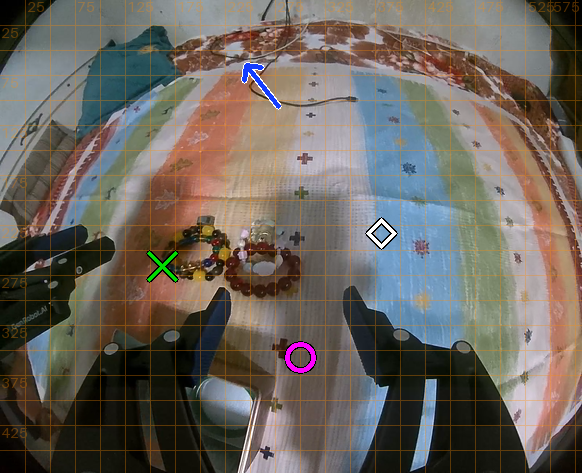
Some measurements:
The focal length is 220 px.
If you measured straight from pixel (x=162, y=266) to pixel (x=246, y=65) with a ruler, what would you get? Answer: 54.7 cm
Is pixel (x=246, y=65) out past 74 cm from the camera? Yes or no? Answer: no
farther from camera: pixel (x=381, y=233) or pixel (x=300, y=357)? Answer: pixel (x=381, y=233)
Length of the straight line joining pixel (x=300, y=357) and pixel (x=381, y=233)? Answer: 15.0 cm
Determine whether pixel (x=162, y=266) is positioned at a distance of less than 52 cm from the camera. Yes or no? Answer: yes
